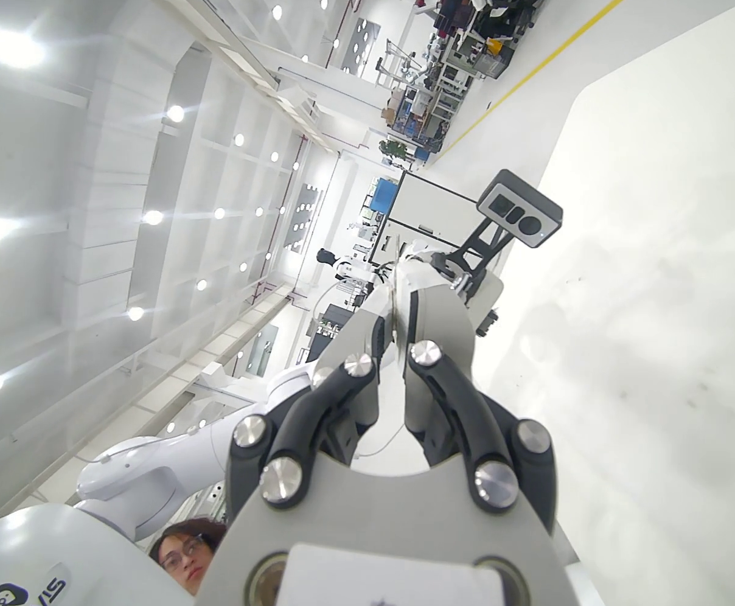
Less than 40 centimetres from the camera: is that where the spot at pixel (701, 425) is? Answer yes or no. yes
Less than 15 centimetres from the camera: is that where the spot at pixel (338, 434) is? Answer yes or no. yes
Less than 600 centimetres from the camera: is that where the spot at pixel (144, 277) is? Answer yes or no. yes
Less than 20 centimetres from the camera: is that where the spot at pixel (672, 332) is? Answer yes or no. no
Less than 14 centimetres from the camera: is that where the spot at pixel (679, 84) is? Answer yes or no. no
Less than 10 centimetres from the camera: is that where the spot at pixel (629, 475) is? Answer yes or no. no
